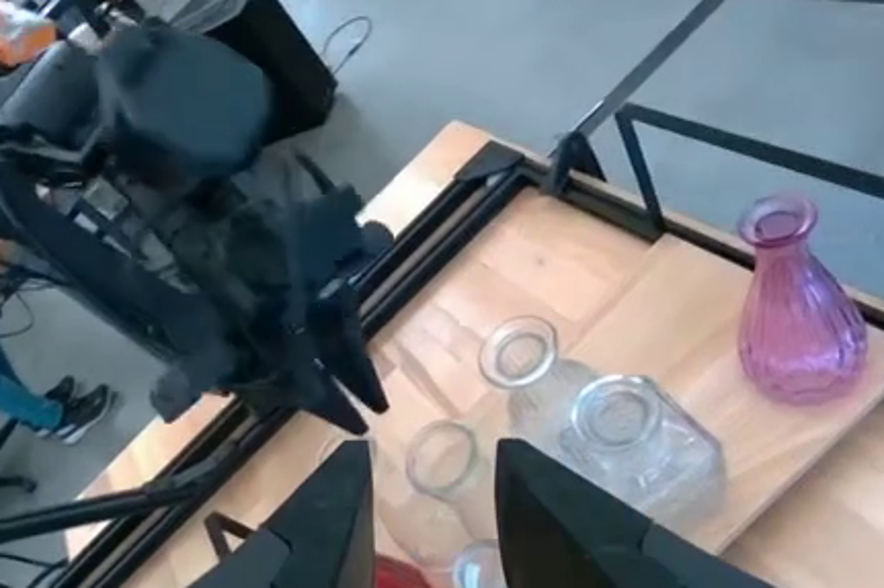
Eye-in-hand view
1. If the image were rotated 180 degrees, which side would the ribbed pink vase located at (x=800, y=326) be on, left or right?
left
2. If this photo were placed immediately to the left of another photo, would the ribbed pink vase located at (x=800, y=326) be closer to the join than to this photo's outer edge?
yes
